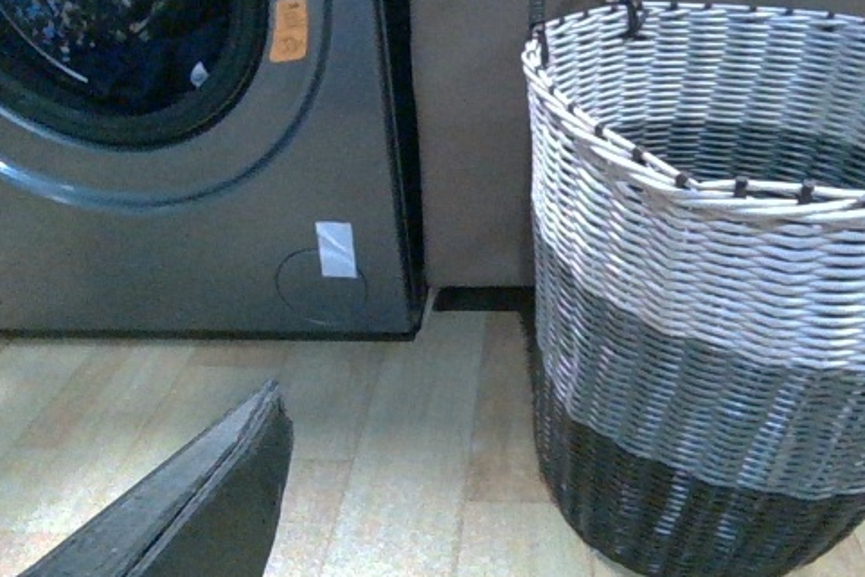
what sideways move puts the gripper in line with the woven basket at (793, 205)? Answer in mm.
right 153
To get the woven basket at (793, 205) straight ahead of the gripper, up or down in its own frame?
down
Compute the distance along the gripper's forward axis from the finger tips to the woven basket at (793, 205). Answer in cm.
28.5
